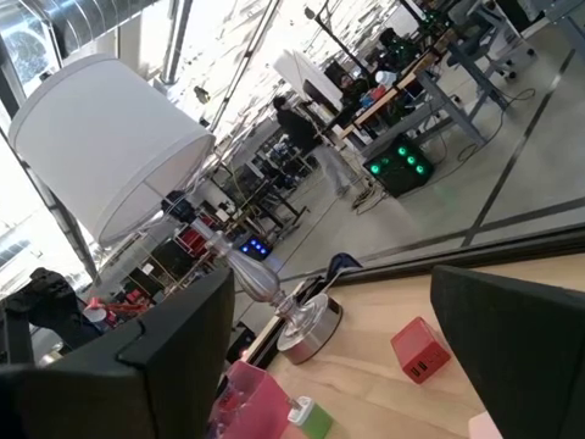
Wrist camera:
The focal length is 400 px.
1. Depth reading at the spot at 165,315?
Maybe 7 centimetres.
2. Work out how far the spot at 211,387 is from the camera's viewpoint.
Looks like 9 centimetres.
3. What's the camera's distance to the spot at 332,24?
I'd estimate 392 centimetres.
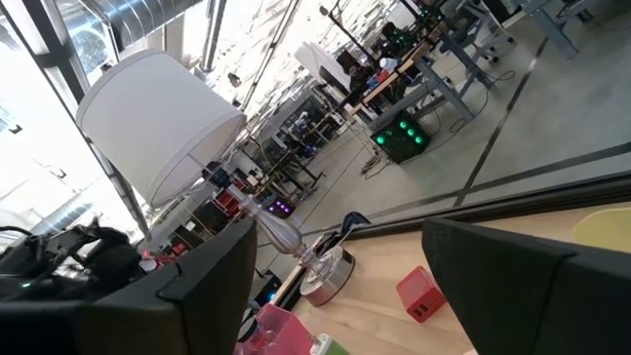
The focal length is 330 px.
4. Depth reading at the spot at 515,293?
Maybe 7 centimetres.
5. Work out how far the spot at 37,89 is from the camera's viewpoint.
Looks like 283 centimetres.
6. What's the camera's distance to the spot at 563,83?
I'd estimate 232 centimetres.
